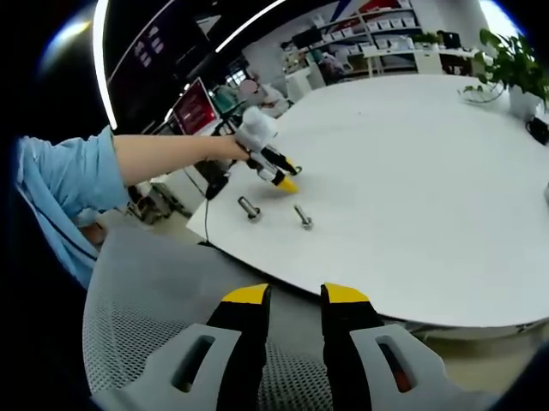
In this picture, how far from the camera is the spot at (248, 51) in m? Round it. Leave out the unit. -> 3.5
how far away is the spot at (311, 62) from the camera in this shot
Report lengths in m. Round it. Leave out the unit. -> 3.1
what is distance between the spot at (402, 75) and the spot at (396, 303)
Report lengths in m. Round it. Leave out the unit. -> 1.2
Determine whether the spot at (396, 303) or the spot at (236, 61) is closer to the camera. -> spot at (396, 303)
I wonder if the spot at (283, 125) is further away from the camera than the spot at (263, 69). Reply YES or NO. -> NO.
Estimate how far from the lens the spot at (402, 75) is. Report lengths in m. Round it. Leave out the unit. -> 0.7
Please give distance of the spot at (263, 69) from the spot at (311, 62). Report lengths in m. Round it. Leave out the unit. -> 1.4
